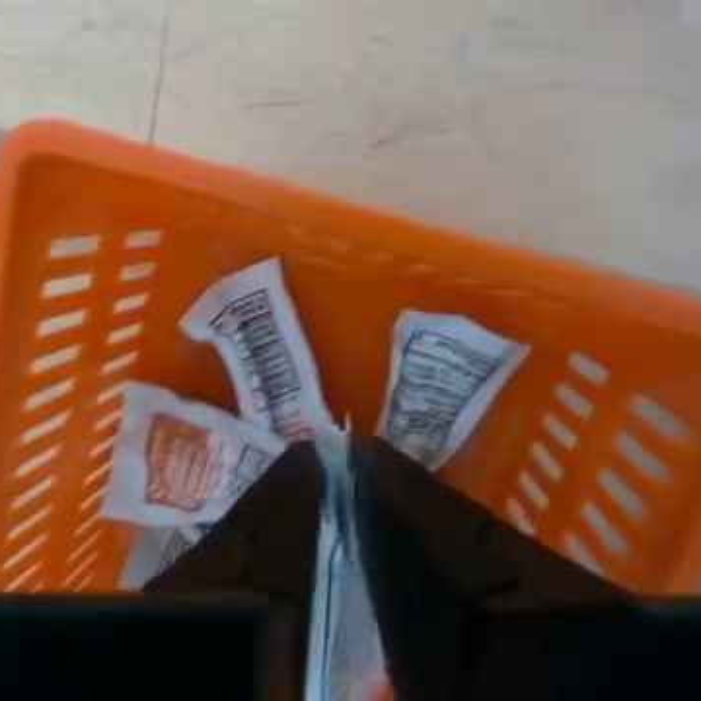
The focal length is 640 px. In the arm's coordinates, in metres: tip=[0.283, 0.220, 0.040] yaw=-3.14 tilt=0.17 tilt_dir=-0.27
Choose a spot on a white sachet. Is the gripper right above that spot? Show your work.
White sachet: at (452, 361)
Spot straight below the gripper: (345, 380)
Offset right in the picture ≈ 0.023 m
Offset up in the picture ≈ 0.008 m
Picture right, in the arm's axes = (cos(yaw), sin(yaw)) = (cos(-3.14), sin(-3.14)) = (-1.000, -0.002)
Picture up, in the arm's axes = (-sin(yaw), cos(yaw)) = (0.002, -1.000)
Move = offset right × picture right + offset up × picture up = 0.023 × (-1.000, -0.002) + 0.008 × (0.002, -1.000) = (-0.023, -0.008) m
Target = tip + move = (0.283, 0.220) + (-0.023, -0.008) = (0.260, 0.212) m
Length of the move = √((-0.023)² + (-0.008)²) = 0.024 m
Lined up (within 0.02 m)? 0.024 ≥ 0.02, so no
